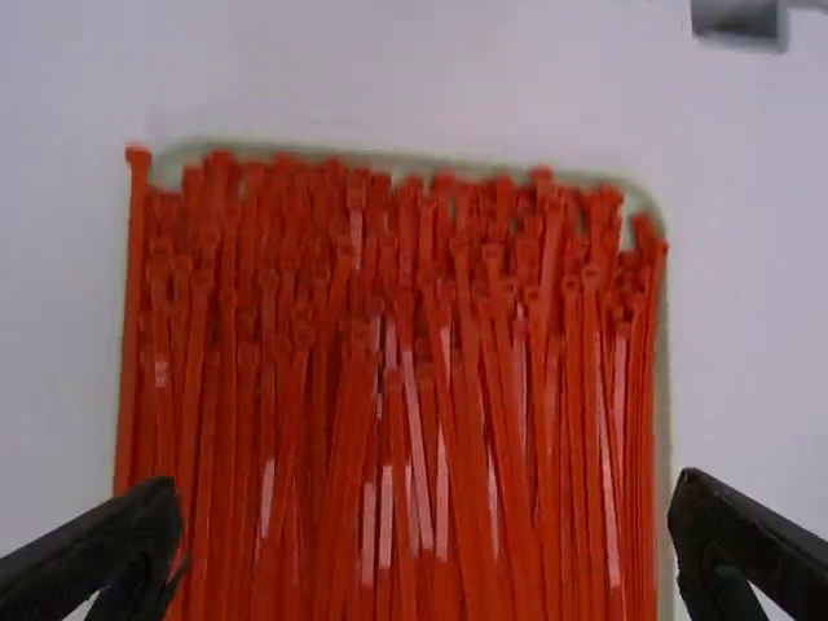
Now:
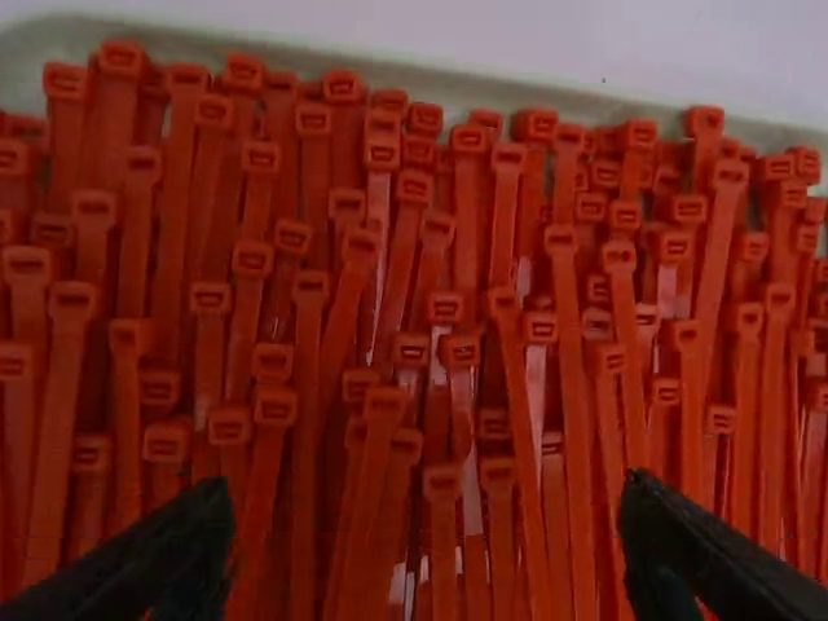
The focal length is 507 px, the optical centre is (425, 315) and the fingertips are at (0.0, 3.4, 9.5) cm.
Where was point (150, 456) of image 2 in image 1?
[241, 359]
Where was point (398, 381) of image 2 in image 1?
[369, 321]
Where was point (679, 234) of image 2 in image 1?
[527, 239]
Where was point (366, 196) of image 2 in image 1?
[349, 224]
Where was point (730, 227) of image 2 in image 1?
[557, 234]
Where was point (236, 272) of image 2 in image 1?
[281, 266]
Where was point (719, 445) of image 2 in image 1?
[559, 362]
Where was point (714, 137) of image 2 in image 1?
[546, 184]
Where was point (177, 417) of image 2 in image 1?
[254, 340]
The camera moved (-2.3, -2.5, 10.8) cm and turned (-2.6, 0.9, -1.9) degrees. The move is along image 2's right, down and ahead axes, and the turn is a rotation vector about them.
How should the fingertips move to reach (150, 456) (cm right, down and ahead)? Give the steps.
In image 1: (241, 359)
Lens distortion: small
Corrected for the turn = (241, 359) rotated by (2.6, -0.9, 1.9) degrees = (231, 330)
Shift in y = 330 − 456 = -126 px
Pixels from centre = 330 − 315 = 15 px
Depth = (focal length × move down − pixels from centre × move ahead) / shift = (507 × (-2.5) − 15 × 10.8) / (-126) = (-1267.5 − 162) / (-126) = -1429.5 / (-126) = 11.3 cm
Right of the camera = (x − centre x) × depth / focal length = (150 − 425) × 11.3 / 507 = -6.1 cm
Down from the camera = (y − centre y) × depth / focal length = (456 − 315) × 11.3 / 507 = 3.1 cm
Offset = (right, down, depth) − fingertips = (-6.1, 3.1, 11.3) − (0.0, 3.4, 9.5) = (-6.1, -0.3, 1.8) cm
Is that point where the fingertips would close? no
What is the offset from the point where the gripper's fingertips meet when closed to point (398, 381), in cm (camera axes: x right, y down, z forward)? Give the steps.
In image 1: (369, 321)
Lens distortion: small
Corrected for the turn = (369, 321) rotated by (2.6, -0.9, 1.9) degrees = (361, 296)
Shift in y = 296 − 381 = -85 px
Pixels from centre = 296 − 315 = -19 px
Depth = (focal length × move down − pixels from centre × move ahead) / shift = (507 × (-2.5) − (-19) × 10.8) / (-85) = (-1267.5 − (-205.2)) / (-85) = -1062.3 / (-85) = 12.5 cm
Right of the camera = (x − centre x) × depth / focal length = (398 − 425) × 12.5 / 507 = -0.7 cm
Down from the camera = (y − centre y) × depth / focal length = (381 − 315) × 12.5 / 507 = 1.6 cm
Offset = (right, down, depth) − fingertips = (-0.7, 1.6, 12.5) − (0.0, 3.4, 9.5) = (-0.7, -1.8, 3.0) cm
Is that point where the fingertips would close? no
